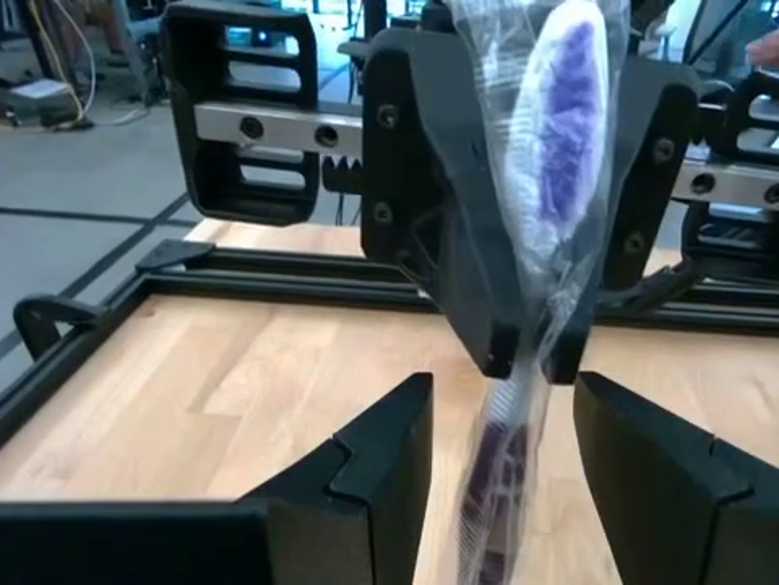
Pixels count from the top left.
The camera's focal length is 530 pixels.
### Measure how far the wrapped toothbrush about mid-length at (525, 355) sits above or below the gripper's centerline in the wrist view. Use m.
0.018 meters up

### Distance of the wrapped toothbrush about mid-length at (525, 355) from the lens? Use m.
0.083 meters

